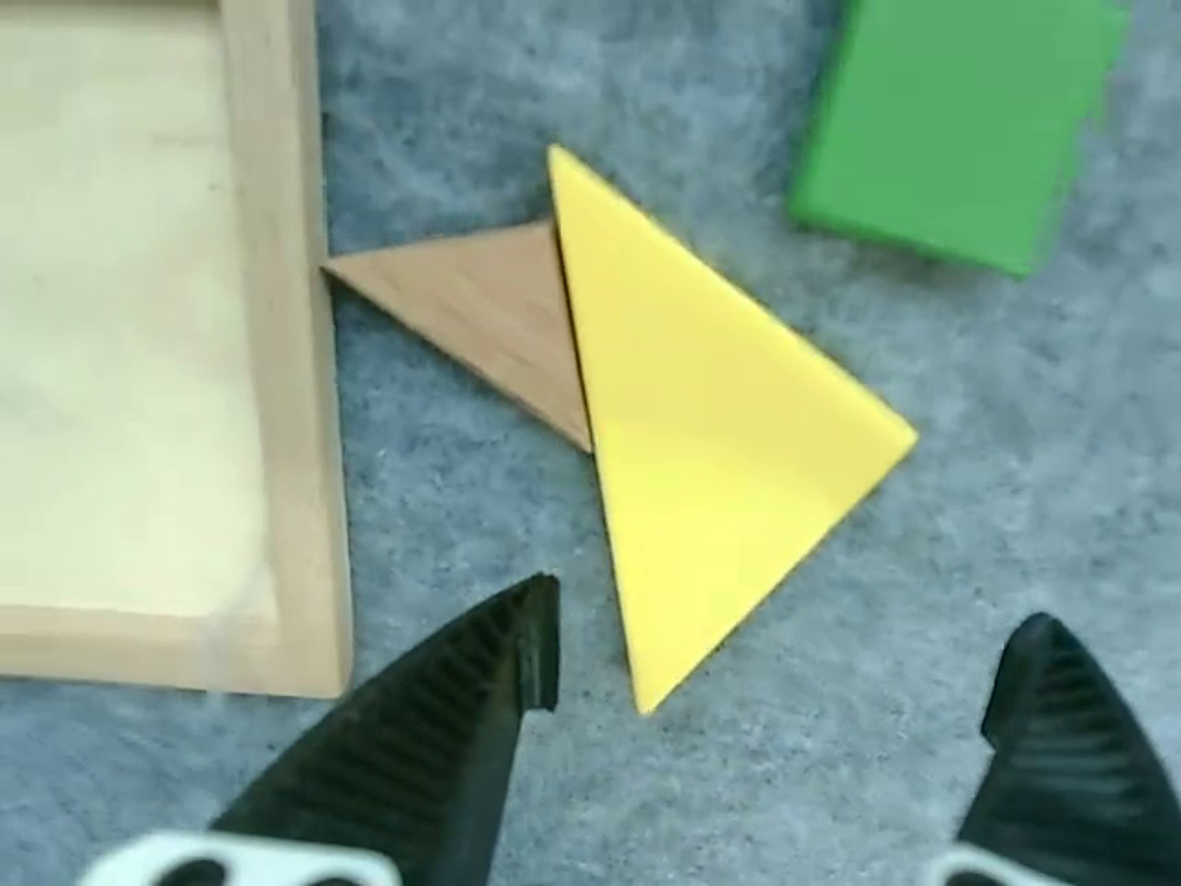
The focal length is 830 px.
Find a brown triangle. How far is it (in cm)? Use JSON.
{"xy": [480, 314], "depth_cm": 12.2}
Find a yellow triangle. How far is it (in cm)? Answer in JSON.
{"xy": [711, 445], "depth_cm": 13.1}
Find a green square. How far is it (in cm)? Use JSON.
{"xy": [953, 120], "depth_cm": 11.0}
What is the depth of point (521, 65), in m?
0.118
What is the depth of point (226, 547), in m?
0.144
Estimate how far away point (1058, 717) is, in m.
0.092
